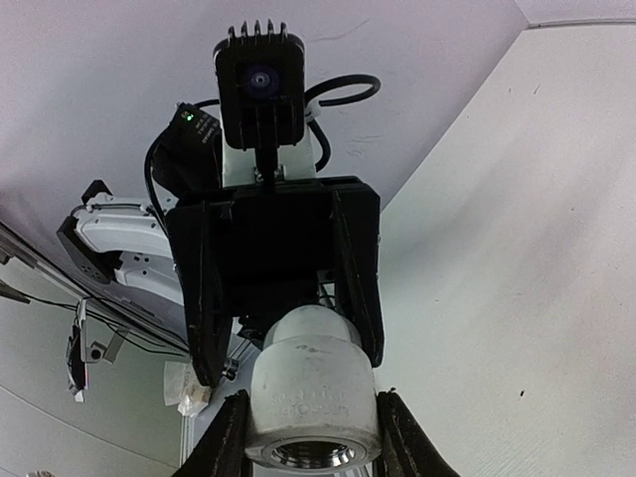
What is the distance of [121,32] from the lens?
0.452m

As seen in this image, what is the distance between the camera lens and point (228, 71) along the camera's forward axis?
12.1cm

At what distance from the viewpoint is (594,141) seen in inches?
12.51

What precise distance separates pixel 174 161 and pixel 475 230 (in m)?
0.382

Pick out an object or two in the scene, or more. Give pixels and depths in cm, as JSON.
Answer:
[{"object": "fitting", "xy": [313, 398], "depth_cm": 7.7}]

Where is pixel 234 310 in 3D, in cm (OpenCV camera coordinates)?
(-4.2, 3.9, 18.1)

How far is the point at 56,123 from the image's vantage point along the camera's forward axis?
48.3 centimetres

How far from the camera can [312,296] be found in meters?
0.185

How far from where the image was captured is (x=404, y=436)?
0.231 ft

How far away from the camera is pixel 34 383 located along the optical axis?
43.70 inches

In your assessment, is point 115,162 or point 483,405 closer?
point 483,405

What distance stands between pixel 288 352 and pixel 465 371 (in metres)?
0.320

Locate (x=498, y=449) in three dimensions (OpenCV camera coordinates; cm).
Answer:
(17.6, 19.8, 24.7)

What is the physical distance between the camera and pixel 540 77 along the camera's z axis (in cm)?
45.3

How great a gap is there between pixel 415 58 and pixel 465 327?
0.490m

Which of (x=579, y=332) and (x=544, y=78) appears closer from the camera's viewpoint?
(x=579, y=332)

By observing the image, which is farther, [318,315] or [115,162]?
[115,162]

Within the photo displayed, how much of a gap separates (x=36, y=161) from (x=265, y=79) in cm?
63.3
